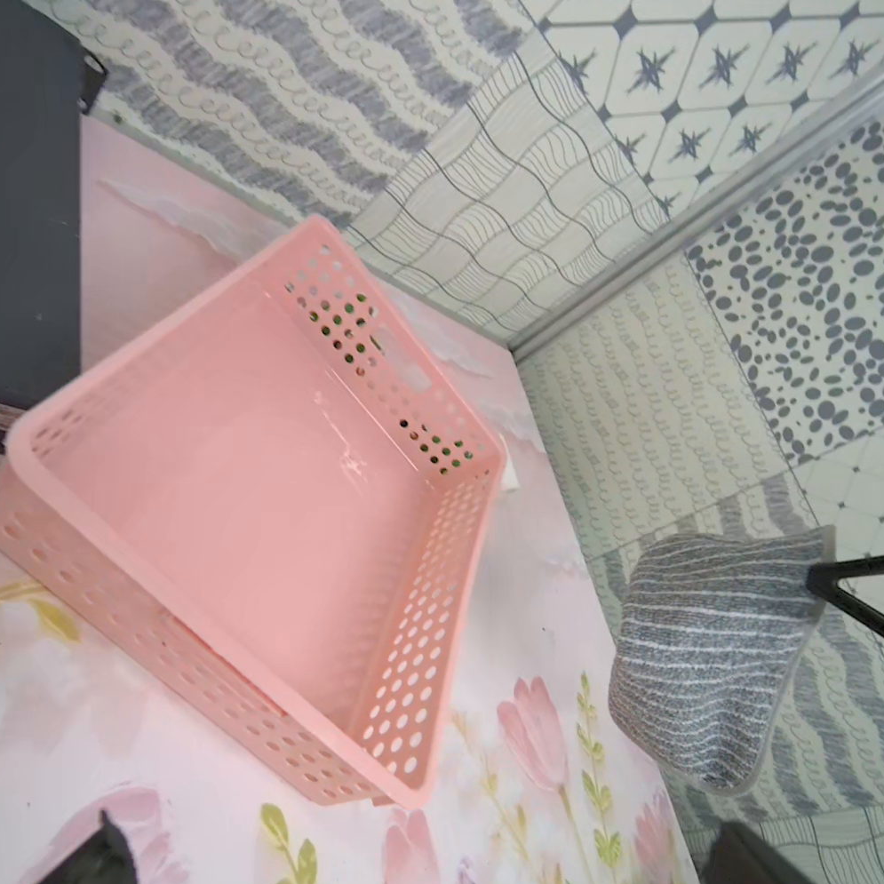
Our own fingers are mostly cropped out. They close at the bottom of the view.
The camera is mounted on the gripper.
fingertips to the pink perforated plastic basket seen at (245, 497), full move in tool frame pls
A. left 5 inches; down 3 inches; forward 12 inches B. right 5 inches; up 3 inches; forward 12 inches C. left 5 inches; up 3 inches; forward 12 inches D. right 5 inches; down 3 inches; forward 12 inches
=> A
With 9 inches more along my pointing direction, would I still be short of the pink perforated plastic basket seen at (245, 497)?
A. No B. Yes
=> B
